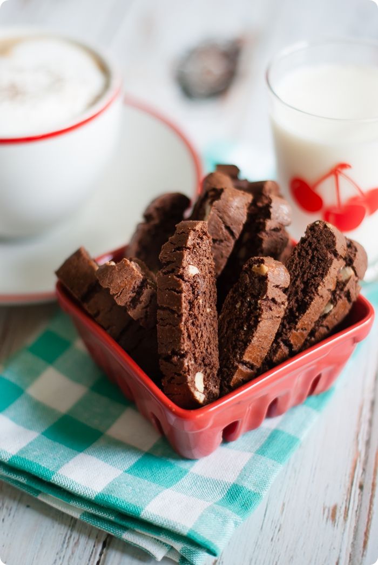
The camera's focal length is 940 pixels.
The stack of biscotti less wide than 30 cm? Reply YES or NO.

YES

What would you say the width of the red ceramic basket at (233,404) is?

roughly 10.4 cm

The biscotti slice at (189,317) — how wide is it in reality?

roughly 2.5 cm

